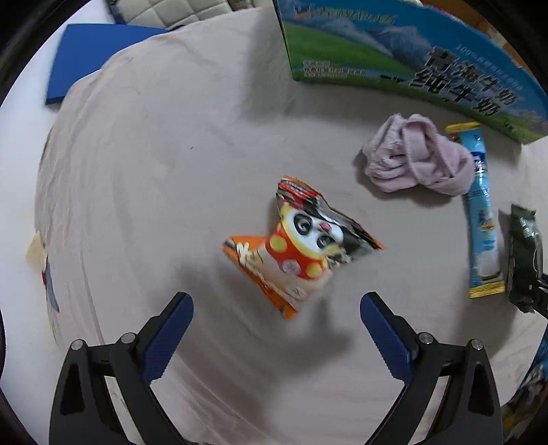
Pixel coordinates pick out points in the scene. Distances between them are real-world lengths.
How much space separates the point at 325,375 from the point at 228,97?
254 millimetres

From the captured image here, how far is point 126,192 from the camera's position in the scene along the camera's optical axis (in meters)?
0.175

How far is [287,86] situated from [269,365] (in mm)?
236

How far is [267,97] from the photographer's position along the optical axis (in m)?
0.155

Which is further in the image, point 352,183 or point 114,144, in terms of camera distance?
point 114,144

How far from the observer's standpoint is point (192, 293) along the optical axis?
15.6cm

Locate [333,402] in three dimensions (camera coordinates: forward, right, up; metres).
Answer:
(0.132, 0.049, -0.148)

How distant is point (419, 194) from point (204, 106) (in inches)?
7.92

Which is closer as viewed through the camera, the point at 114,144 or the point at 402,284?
the point at 402,284

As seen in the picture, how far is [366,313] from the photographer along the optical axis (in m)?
0.098

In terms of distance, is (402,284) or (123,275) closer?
(402,284)

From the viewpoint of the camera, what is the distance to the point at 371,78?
13.5 cm

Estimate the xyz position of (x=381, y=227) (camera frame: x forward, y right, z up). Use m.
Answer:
(0.137, 0.075, 0.002)

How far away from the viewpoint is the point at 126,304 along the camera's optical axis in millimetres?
169

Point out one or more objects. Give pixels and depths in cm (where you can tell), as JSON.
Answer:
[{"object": "blue flat board", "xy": [88, 58]}, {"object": "large blue-and-green milk carton box", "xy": [411, 58]}, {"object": "crumpled pink cloth", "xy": [416, 154], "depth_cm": 11.5}, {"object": "orange panda snack bag", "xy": [299, 244], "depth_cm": 11.5}, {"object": "long blue sachet", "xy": [483, 218]}]

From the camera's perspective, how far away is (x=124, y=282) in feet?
0.557

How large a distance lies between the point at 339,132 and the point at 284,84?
6.9 centimetres

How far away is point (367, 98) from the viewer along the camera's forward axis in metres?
0.141
